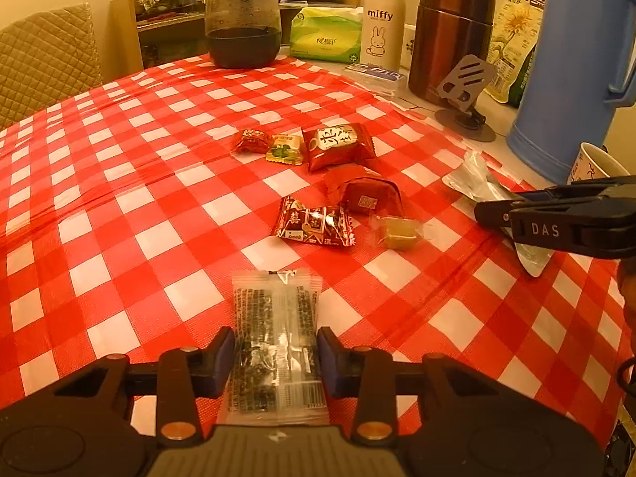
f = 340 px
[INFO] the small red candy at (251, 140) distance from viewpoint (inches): 11
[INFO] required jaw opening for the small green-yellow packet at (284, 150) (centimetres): 3
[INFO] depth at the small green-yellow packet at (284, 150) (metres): 0.29
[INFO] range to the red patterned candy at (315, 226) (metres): 0.22
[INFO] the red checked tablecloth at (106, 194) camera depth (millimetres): 264
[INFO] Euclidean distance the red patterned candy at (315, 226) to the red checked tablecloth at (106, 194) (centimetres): 18
